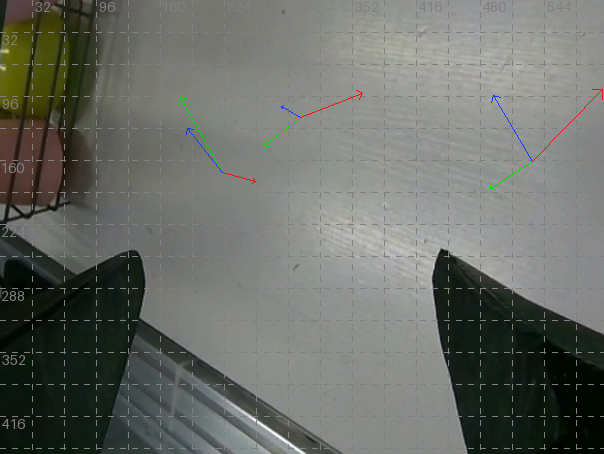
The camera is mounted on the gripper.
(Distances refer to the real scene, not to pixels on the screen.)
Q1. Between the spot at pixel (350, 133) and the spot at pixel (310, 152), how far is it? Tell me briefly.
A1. About 34 millimetres.

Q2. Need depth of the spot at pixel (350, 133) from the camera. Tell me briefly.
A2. Close to 343 millimetres.

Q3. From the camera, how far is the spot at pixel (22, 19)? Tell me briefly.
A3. Roughly 452 millimetres.

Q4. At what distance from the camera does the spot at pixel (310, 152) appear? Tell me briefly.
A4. 363 millimetres.

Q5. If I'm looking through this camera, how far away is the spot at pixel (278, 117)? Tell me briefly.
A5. Around 378 millimetres.

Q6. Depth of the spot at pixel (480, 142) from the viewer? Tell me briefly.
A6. 294 millimetres from the camera.

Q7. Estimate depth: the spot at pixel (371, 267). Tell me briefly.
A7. It's 342 millimetres away.

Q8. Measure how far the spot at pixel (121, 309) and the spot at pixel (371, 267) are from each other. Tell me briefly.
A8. That's roughly 226 millimetres.

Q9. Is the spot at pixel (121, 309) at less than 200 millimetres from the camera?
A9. yes

